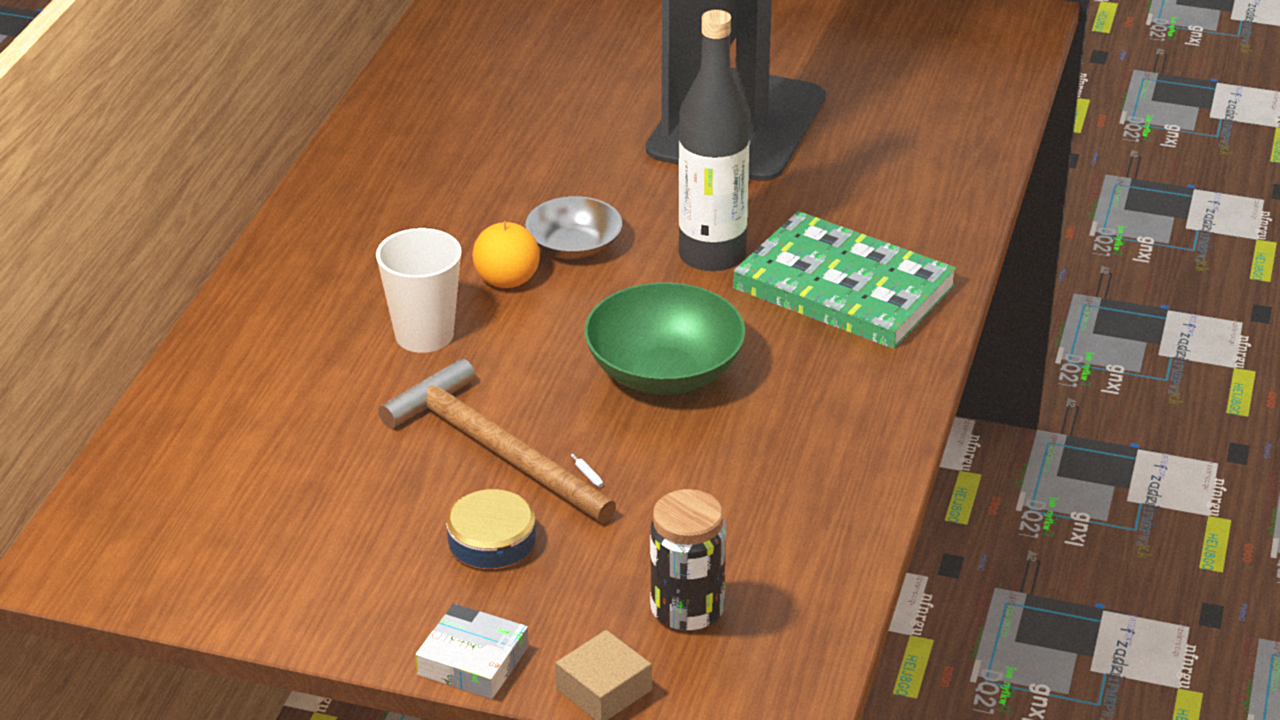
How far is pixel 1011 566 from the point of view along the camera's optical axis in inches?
136.14

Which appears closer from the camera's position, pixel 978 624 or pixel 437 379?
pixel 437 379

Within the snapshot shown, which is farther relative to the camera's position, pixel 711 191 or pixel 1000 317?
pixel 1000 317

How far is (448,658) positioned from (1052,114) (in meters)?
1.45

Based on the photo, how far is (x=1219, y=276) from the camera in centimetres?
399.9

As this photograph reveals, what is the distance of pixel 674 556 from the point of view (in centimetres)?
227.1

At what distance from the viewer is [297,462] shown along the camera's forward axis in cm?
252.7

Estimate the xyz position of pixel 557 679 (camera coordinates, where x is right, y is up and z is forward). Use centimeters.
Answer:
(-7.4, -28.8, 226.2)

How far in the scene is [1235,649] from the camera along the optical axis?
332.7 cm

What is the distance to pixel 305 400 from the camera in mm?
2607

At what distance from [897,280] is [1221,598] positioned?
0.94m

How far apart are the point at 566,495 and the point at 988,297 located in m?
0.58

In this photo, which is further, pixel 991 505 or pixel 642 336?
pixel 991 505

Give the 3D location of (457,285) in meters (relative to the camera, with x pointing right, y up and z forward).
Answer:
(-0.193, 0.079, 2.649)

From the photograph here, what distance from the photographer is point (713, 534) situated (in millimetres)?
2268

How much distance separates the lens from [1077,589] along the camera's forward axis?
3421mm

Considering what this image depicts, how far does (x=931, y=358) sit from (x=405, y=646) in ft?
2.24

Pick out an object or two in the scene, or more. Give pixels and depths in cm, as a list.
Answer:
- plug (588, 471): 250.1 cm
- hammer (491, 436): 252.3 cm
